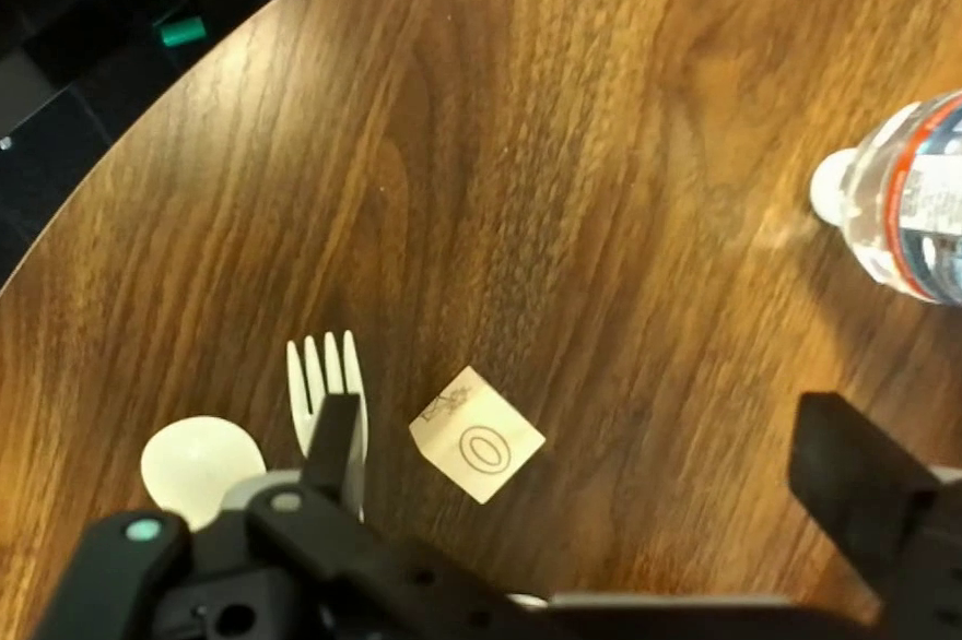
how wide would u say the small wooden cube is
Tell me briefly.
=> My estimate is 3.6 cm.
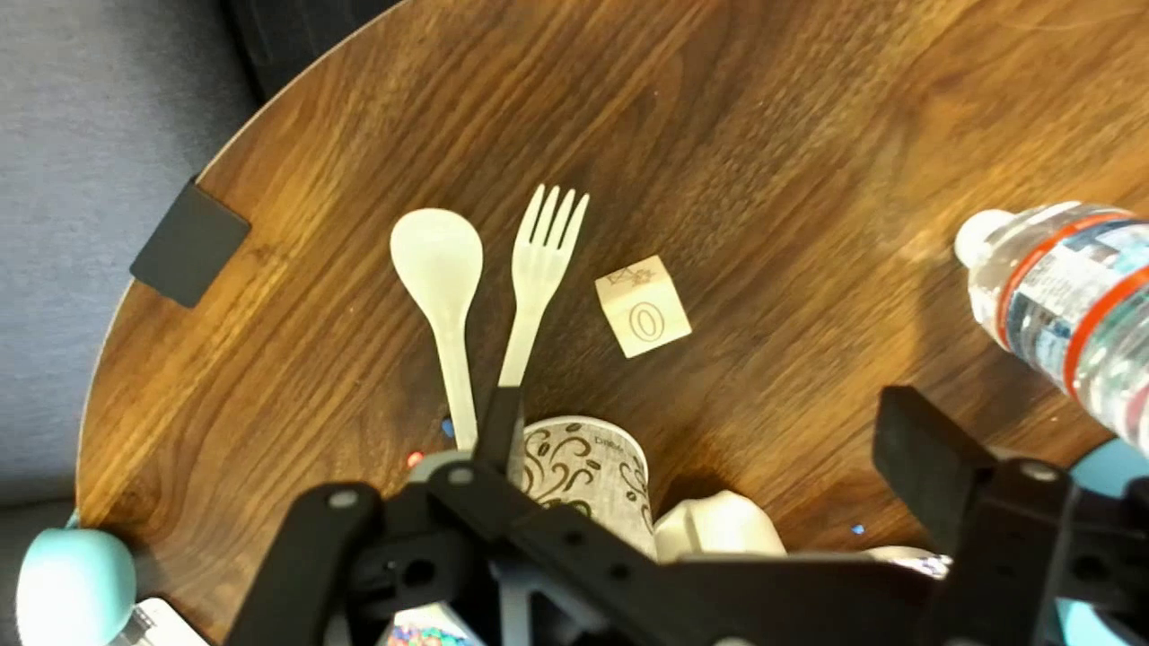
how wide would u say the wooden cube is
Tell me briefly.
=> My estimate is 3.1 cm.
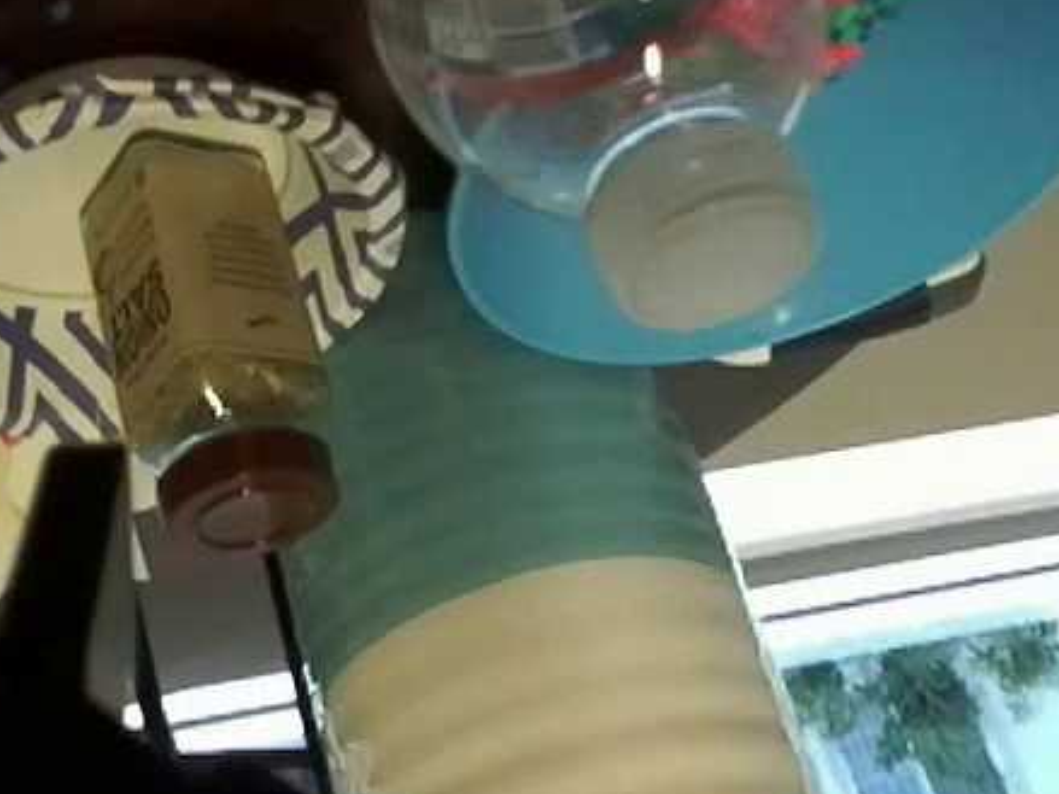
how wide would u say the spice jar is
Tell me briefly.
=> My estimate is 5.2 cm.
